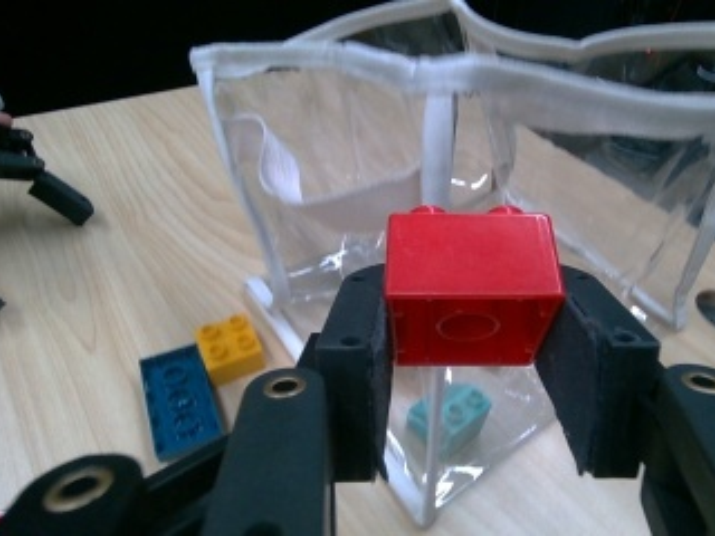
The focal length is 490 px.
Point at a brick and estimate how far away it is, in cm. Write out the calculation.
Pixel: (472, 289)
Opposite edges: (385, 286), (564, 286)
Size in pixels = 564 - 385 = 179 px
Physical size ≈ 3.3 cm
Depth = focal length · physical size / size in pixels = 490 · 3.3 / 179 = 9.0 cm
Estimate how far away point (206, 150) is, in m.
0.46
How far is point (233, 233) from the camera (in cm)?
38.0
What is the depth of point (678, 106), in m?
0.16
